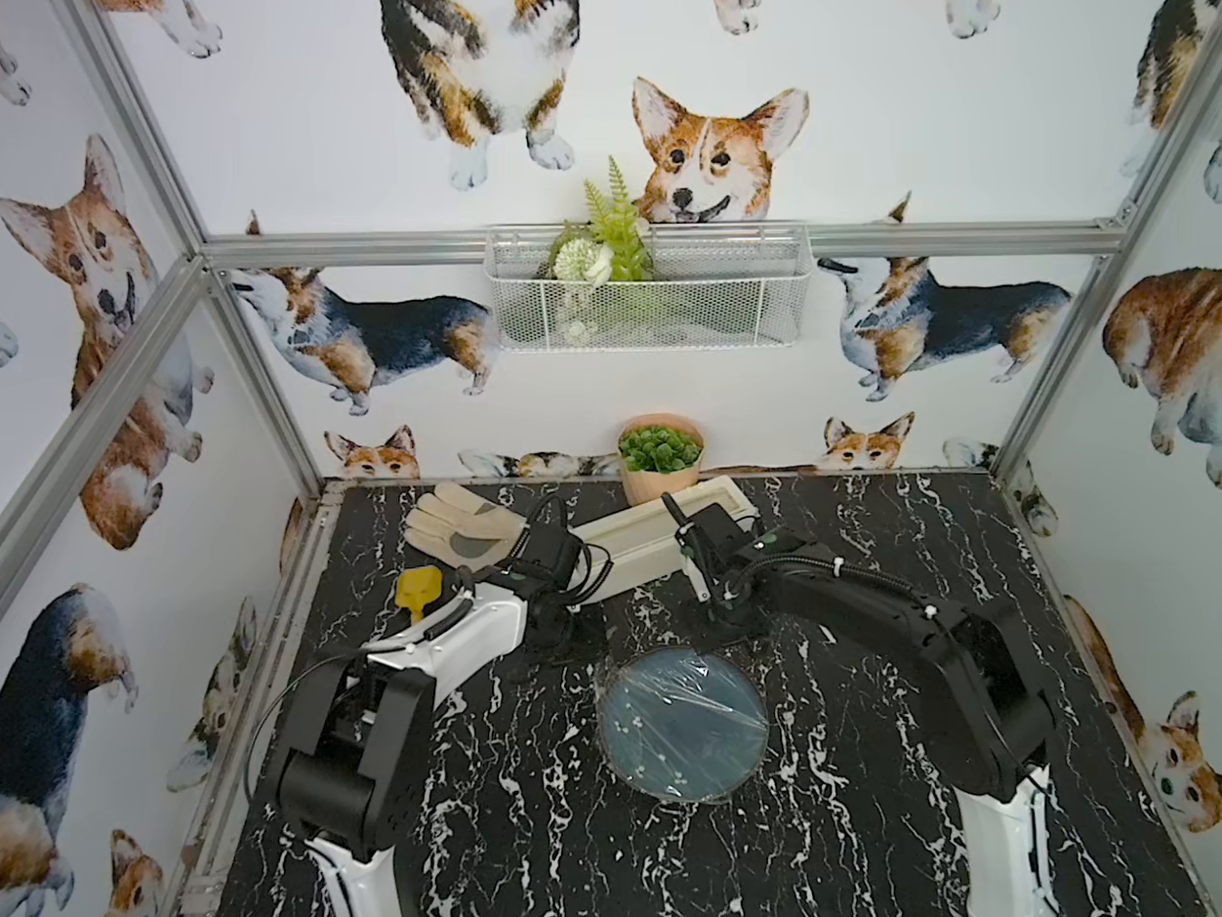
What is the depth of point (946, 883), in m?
0.829
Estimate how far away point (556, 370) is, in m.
1.124
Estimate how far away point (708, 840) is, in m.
0.863
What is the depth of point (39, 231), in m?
0.697
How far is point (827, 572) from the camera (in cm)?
65.6
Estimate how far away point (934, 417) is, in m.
1.198
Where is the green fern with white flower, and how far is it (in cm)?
(605, 243), 83.5 cm
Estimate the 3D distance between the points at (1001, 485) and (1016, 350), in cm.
26.0
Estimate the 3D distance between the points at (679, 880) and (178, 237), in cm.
98.2
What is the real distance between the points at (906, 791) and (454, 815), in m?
0.554
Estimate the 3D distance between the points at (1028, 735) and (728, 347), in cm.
57.6
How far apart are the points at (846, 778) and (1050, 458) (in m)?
0.658
